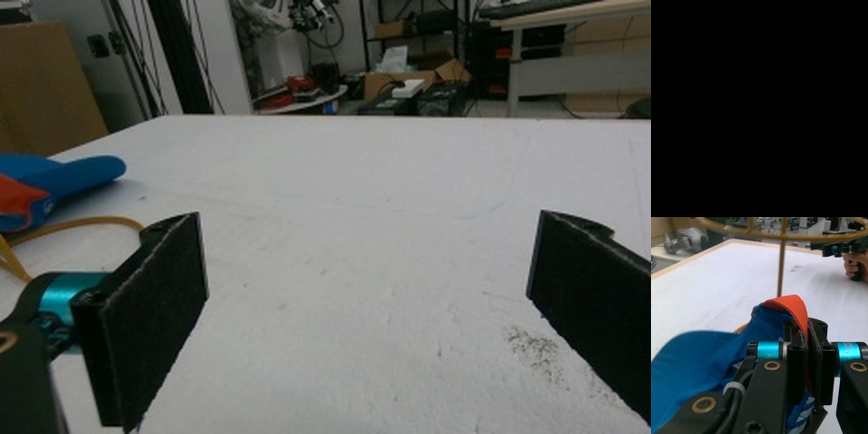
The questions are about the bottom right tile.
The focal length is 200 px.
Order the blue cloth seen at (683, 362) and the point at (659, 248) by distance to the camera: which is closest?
blue cloth seen at (683, 362)

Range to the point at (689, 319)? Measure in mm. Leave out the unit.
359

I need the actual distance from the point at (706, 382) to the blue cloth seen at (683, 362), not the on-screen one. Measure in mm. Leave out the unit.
45

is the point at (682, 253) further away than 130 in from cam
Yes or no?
No

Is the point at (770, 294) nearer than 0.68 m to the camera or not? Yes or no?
Yes

